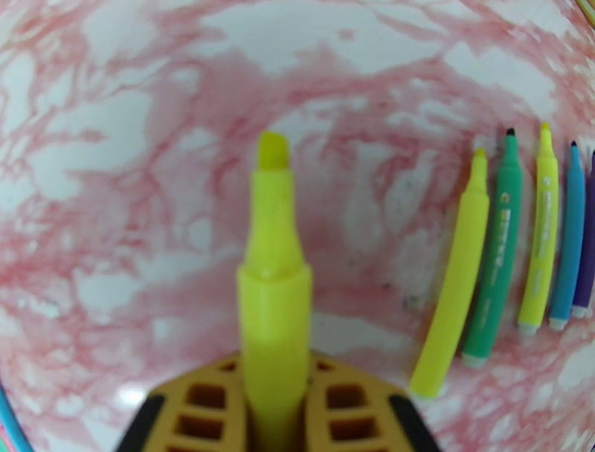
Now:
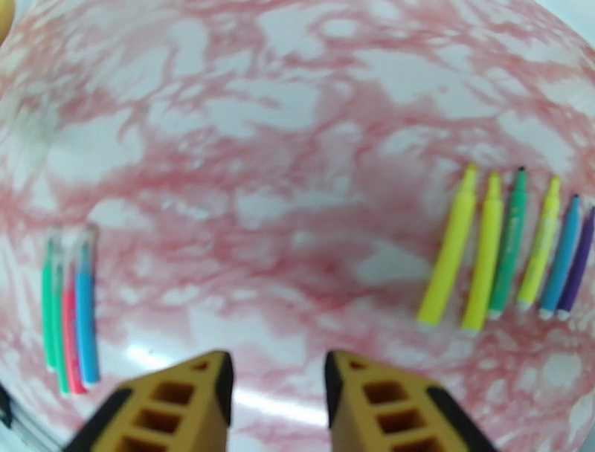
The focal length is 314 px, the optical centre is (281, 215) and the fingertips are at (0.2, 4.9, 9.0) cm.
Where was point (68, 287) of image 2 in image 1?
out of view
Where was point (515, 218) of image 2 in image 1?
[508, 210]
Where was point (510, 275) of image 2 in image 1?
[504, 293]
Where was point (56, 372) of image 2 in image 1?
out of view
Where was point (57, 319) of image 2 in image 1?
out of view
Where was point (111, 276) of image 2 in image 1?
[12, 385]
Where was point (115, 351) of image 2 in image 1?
out of view
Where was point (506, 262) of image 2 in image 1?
[497, 280]
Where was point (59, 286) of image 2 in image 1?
out of view
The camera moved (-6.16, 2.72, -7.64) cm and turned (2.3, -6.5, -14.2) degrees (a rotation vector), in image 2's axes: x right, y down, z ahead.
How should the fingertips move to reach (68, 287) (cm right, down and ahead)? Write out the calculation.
Same point in image 1: out of view, so can't triangulate
Depth ≈ 20.5 cm
Right of the camera ≈ -17.6 cm
Down from the camera ≈ 5.9 cm
From the fingertips = (right, down, depth) − fingertips = (-17.6, 5.9, 20.5) − (0.2, 4.9, 9.0) = (-17.8, 1.0, 11.5) cm
Between the fingers? no
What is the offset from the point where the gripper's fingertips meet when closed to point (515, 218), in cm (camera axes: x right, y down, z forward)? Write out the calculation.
Same point in image 1: (508, 210)
Lens distortion: too large to triangulate
Depth ≈ 18.1 cm
Right of the camera ≈ 17.6 cm
Down from the camera ≈ 0.3 cm
From the fingertips = (right, down, depth) − fingertips = (17.6, 0.3, 18.1) − (0.2, 4.9, 9.0) = (17.4, -4.6, 9.1) cm
Between the fingers? no
